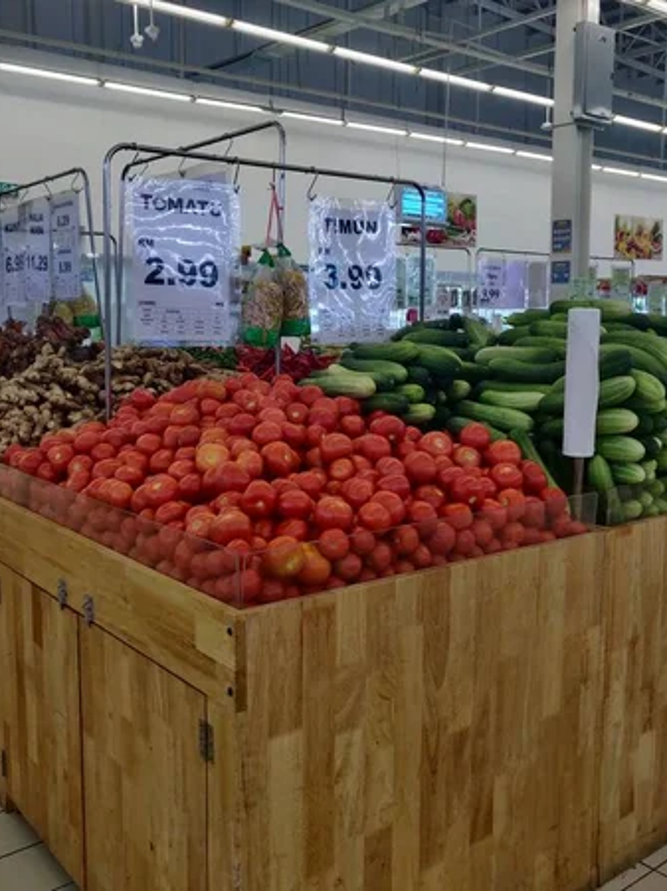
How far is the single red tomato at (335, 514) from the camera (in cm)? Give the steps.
Edge pixels: (312, 513), (353, 513)
Physical span ≈ 9.5 cm
Span in pixels = 353 − 312 = 41 px
Focal length ≈ 920 px
Distance = focal length × physical span / span in pixels = 920 × 9.5 / 41 = 213.2 cm
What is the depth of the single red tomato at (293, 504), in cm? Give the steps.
Edge pixels: (277, 504), (313, 504)
Physical span ≈ 8.4 cm
Span in pixels = 313 − 277 = 36 px
Distance = focal length × physical span / span in pixels = 920 × 8.4 / 36 = 214.7 cm
